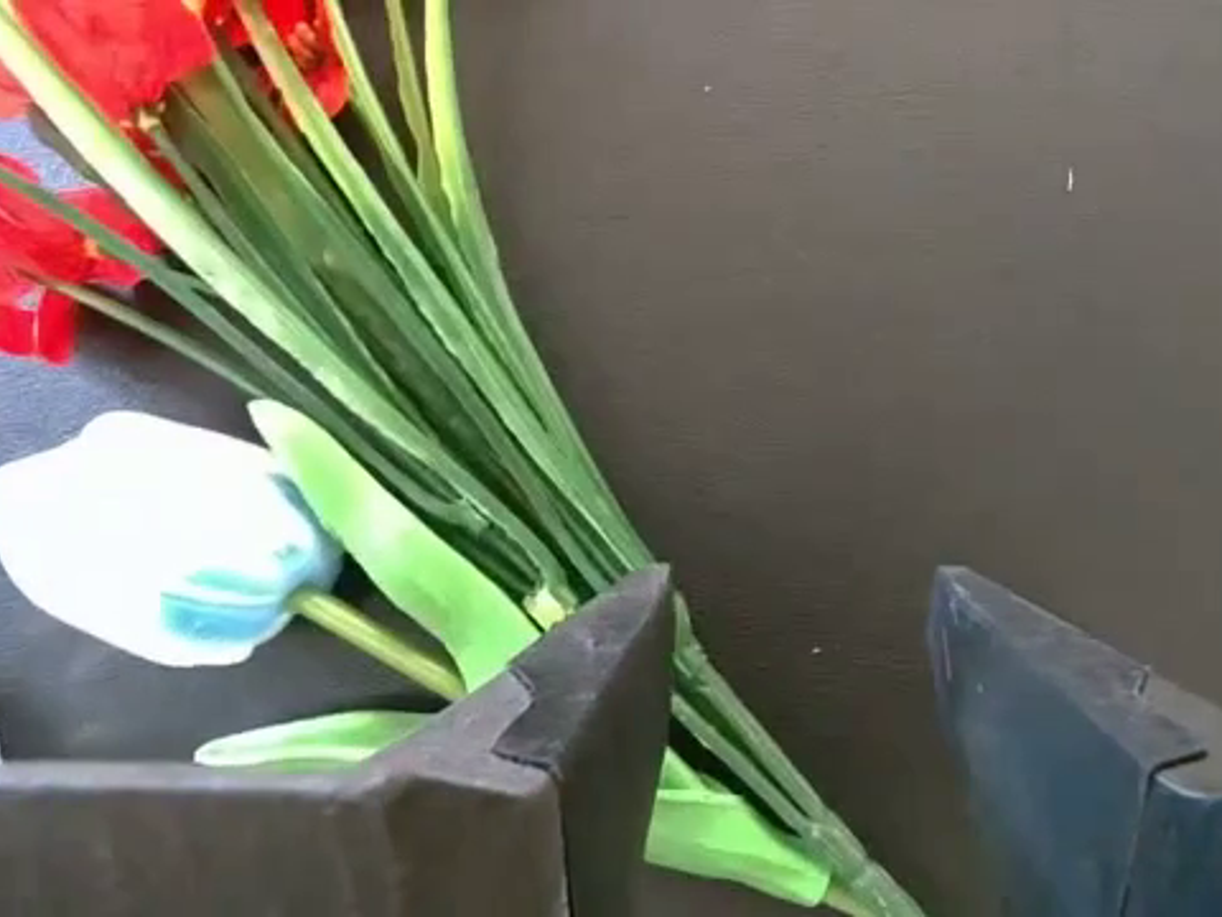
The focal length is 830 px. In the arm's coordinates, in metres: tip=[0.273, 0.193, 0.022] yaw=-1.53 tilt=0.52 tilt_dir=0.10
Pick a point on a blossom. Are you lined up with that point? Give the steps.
Blossom: at (151, 531)
Where the gripper would land: (804, 610)
Offset right in the picture: about -0.096 m
Offset up in the picture: about 0.012 m
Picture right, in the arm's axes = (cos(yaw), sin(yaw)) = (cos(-1.53), sin(-1.53)) = (0.041, -0.999)
Picture up, in the arm's axes = (-sin(yaw), cos(yaw)) = (0.999, 0.041)
Move = offset right * picture right + offset up * picture up = -0.096 * (0.041, -0.999) + 0.012 * (0.999, 0.041) = (0.008, 0.096) m
New position = tip + move = (0.273, 0.193) + (0.008, 0.096) = (0.281, 0.289) m
Distance to move = sqrt(0.008^2 + 0.096^2) = 0.096 m
Lined up (within 0.02 m)? 0.096 >= 0.02, so no
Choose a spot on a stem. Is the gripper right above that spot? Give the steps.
Stem: at (314, 602)
Where the gripper would land: (804, 610)
Offset right in the picture: about -0.076 m
Offset up in the picture: about 0.001 m
Picture right, in the arm's axes = (cos(yaw), sin(yaw)) = (cos(-1.53), sin(-1.53)) = (0.041, -0.999)
Picture up, in the arm's axes = (-sin(yaw), cos(yaw)) = (0.999, 0.041)
Move = offset right * picture right + offset up * picture up = -0.076 * (0.041, -0.999) + 0.001 * (0.999, 0.041) = (-0.002, 0.076) m
New position = tip + move = (0.273, 0.193) + (-0.002, 0.076) = (0.271, 0.269) m
Distance to move = sqrt((-0.002)^2 + 0.076^2) = 0.076 m
Lined up (within 0.02 m)? 0.076 >= 0.02, so no
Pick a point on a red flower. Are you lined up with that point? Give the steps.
Red flower: at (3, 245)
Where the gripper would land: (804, 610)
Offset right in the picture: about -0.125 m
Offset up in the picture: about 0.057 m
Picture right, in the arm's axes = (cos(yaw), sin(yaw)) = (cos(-1.53), sin(-1.53)) = (0.041, -0.999)
Picture up, in the arm's axes = (-sin(yaw), cos(yaw)) = (0.999, 0.041)
Move = offset right * picture right + offset up * picture up = -0.125 * (0.041, -0.999) + 0.057 * (0.999, 0.041) = (0.052, 0.127) m
New position = tip + move = (0.273, 0.193) + (0.052, 0.127) = (0.325, 0.320) m
Distance to move = sqrt(0.052^2 + 0.127^2) = 0.137 m
Lined up (within 0.02 m)? 0.137 >= 0.02, so no
